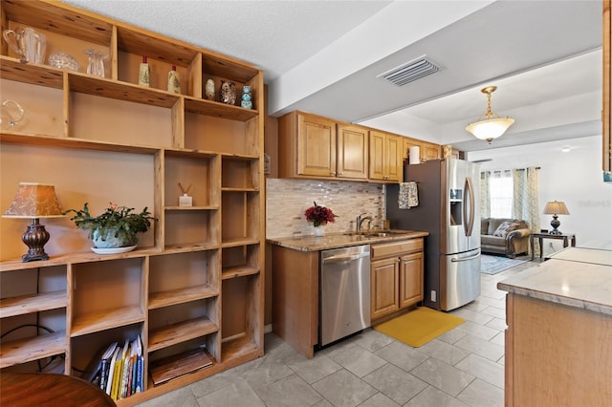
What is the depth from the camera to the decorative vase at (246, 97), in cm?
243.8
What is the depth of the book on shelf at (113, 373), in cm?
182.4
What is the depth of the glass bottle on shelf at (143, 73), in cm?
198.6
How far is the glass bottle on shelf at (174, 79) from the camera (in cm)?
212.5
